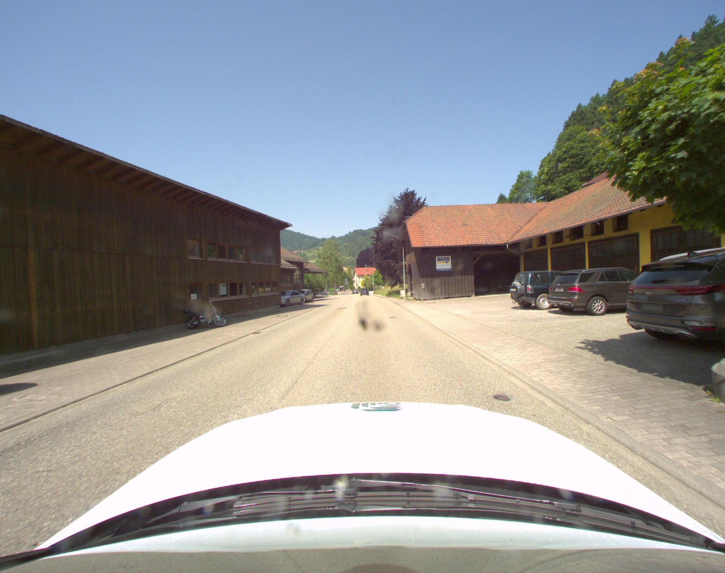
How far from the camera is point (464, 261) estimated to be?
2659 centimetres

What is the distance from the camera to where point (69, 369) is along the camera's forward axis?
23.4 feet

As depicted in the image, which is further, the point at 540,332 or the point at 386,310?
the point at 386,310

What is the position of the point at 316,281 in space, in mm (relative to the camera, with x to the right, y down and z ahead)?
(-9906, -1088, 68568)

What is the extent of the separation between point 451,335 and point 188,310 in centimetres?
1316

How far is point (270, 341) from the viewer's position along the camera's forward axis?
31.6ft

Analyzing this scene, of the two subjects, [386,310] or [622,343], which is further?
[386,310]

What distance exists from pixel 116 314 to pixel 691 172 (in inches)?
665

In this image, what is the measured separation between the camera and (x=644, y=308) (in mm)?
5410

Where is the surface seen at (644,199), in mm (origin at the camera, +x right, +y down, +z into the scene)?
(3423, -1047, 3621)

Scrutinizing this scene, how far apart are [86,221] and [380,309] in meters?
15.0

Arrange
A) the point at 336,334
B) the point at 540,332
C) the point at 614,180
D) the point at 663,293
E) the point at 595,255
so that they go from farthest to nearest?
the point at 595,255 → the point at 336,334 → the point at 540,332 → the point at 663,293 → the point at 614,180

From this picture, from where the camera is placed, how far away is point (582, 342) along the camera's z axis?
648cm

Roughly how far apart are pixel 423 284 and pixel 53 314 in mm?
22362

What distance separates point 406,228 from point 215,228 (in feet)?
58.8

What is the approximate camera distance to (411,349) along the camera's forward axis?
736cm

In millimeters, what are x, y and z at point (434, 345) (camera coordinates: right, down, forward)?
(1890, 1491, 7899)

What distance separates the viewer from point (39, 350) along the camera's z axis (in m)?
10.6

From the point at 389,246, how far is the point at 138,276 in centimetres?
3076

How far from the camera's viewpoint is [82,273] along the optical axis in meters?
11.9

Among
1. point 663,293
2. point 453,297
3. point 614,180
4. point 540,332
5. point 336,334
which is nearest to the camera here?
point 614,180

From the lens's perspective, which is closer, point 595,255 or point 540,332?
point 540,332

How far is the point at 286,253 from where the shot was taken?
4148 centimetres
